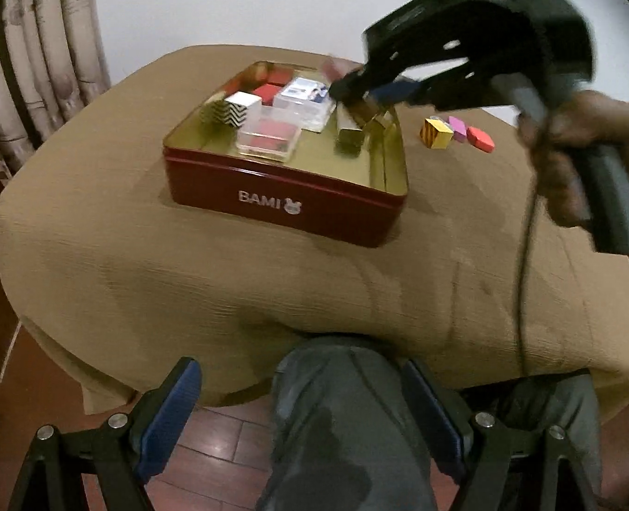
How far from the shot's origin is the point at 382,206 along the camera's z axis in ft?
0.611

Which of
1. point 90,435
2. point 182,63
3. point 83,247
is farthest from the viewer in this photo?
point 182,63

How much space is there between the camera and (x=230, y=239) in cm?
20.4

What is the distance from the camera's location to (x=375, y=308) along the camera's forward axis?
194 mm

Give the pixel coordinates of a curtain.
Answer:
(24, 60)

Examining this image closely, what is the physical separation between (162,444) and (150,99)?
431 mm

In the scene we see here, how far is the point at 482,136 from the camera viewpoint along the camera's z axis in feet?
1.281

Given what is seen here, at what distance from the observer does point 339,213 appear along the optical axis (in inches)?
7.78

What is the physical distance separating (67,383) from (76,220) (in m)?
0.678

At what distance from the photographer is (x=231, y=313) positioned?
0.196 m

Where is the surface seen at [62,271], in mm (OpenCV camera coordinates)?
(-241, 8, 198)

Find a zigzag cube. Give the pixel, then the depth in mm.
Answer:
(241, 109), 257 mm

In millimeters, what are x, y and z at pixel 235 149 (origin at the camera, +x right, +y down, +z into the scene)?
(-74, -104, 259)

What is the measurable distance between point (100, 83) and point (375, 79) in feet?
2.777

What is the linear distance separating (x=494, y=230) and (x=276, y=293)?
0.250 meters

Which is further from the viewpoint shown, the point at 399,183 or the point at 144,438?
the point at 399,183

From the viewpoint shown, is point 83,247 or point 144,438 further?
point 83,247

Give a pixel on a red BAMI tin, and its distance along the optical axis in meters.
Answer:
[285, 200], 0.197 meters

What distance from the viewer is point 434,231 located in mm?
251

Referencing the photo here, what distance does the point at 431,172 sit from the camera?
0.310 m
